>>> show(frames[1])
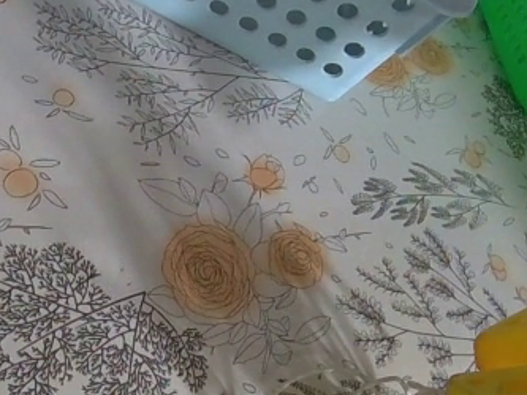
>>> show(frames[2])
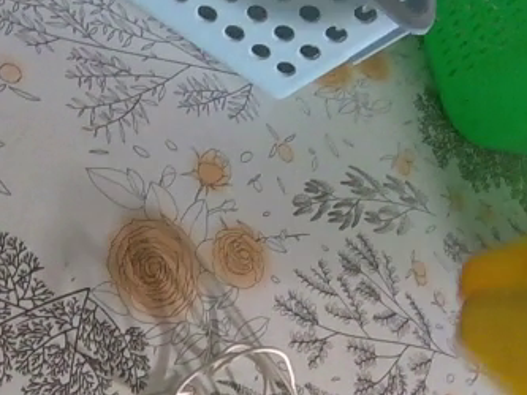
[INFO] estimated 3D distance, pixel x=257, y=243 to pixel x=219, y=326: 4.3 cm
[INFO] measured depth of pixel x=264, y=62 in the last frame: 28.1 cm
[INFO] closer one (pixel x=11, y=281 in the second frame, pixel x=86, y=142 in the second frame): pixel x=11, y=281 in the second frame
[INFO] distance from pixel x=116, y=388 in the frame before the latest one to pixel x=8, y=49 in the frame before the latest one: 13.6 cm
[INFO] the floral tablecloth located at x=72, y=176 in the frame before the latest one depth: 22.5 cm
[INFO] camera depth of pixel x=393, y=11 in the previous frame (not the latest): 25.3 cm
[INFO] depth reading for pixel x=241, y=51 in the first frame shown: 28.8 cm
